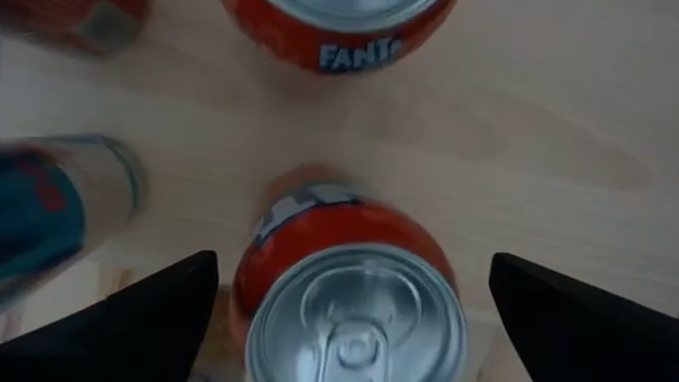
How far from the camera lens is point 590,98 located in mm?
224

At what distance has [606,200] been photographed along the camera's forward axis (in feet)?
0.77

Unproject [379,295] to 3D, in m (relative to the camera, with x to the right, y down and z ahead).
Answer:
(0.010, 0.025, 0.095)

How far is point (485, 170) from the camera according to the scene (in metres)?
0.22

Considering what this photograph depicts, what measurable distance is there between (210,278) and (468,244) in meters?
0.17

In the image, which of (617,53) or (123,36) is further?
(617,53)

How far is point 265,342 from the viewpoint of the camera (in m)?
0.09

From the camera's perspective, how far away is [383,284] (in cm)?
9.5

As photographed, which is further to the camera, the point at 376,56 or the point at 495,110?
the point at 495,110

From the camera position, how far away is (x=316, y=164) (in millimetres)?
209

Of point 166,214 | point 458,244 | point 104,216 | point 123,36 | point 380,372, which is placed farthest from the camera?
point 458,244

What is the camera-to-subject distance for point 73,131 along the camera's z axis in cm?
19.1

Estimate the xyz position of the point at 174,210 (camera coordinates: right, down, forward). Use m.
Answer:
(-0.087, 0.010, 0.204)

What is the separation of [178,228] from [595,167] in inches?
9.29

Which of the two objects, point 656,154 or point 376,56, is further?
point 656,154

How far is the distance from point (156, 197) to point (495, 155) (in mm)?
184

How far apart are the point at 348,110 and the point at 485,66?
0.08 metres

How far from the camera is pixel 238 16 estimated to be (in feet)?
0.31

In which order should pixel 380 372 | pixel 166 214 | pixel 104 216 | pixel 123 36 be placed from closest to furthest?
pixel 380 372 → pixel 104 216 → pixel 123 36 → pixel 166 214

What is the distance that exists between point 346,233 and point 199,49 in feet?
0.47

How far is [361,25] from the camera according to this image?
3.39 inches

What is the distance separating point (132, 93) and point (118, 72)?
11mm

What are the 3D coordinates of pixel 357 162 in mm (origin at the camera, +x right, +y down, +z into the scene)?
(9, -15, 212)
